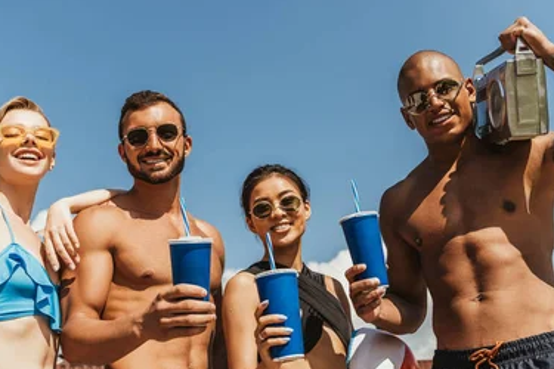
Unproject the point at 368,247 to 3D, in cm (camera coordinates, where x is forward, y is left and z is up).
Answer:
(287, -42, -29)

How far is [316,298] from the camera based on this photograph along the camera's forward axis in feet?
10.2

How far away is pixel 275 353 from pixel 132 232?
1.15 meters

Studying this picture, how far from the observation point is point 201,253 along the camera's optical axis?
2371 millimetres

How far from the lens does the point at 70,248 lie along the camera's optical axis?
2.86 meters

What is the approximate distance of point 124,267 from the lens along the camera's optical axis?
3111mm

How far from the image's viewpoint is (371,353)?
9.94 ft

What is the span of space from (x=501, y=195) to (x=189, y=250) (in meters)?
1.63

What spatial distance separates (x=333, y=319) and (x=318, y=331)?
0.12 meters

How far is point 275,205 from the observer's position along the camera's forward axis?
3221 mm

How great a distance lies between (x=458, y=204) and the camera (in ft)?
10.4

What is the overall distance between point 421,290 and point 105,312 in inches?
67.5

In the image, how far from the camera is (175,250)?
235cm

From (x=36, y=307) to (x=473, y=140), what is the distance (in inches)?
91.2

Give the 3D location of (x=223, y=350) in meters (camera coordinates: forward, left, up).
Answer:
(3.35, 0.29, -0.91)

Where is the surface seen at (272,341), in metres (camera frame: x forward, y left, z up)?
(2.40, 0.02, -0.61)

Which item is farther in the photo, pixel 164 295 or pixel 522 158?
pixel 522 158

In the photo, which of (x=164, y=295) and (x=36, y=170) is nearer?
(x=164, y=295)

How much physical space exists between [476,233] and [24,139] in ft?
7.25

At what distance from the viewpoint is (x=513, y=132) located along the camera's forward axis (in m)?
2.91

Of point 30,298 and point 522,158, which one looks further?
point 522,158
